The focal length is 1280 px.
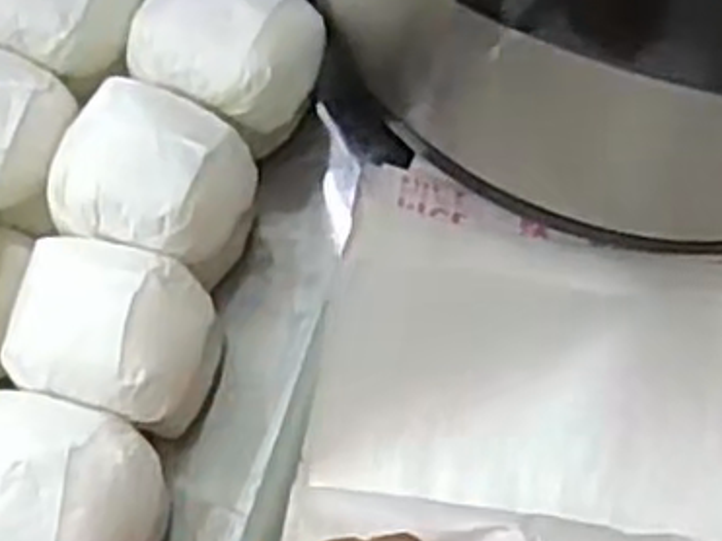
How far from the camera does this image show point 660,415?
57.0 centimetres

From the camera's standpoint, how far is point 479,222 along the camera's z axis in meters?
0.606

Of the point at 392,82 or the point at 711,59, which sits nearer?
the point at 711,59

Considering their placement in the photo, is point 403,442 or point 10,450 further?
point 403,442

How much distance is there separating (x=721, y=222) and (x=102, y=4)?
0.983ft

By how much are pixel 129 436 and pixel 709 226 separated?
10.98 inches

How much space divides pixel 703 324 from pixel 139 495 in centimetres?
26.1

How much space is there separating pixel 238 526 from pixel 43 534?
10.5 centimetres

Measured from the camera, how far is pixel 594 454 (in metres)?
0.562

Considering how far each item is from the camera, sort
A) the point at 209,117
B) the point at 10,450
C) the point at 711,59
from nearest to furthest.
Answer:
1. the point at 711,59
2. the point at 10,450
3. the point at 209,117

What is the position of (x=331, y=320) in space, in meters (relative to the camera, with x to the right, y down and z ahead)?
(-0.013, 0.022, 0.583)

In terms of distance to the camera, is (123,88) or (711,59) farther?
(123,88)

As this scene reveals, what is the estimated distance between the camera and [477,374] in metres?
0.580

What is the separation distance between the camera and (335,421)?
1.874ft

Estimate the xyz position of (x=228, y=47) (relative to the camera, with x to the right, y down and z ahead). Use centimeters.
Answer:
(-5.7, -9.7, 55.0)

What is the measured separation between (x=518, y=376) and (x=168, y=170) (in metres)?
0.183

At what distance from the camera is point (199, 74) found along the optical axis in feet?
1.819

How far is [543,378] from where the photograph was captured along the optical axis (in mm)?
576

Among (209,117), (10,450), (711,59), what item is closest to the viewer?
(711,59)

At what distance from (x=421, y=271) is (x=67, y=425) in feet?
0.589

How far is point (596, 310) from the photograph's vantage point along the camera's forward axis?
0.578m

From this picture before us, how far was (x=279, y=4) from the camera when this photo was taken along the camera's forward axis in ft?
1.845

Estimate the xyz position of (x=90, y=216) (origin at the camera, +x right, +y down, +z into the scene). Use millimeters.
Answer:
(-114, -23, 535)
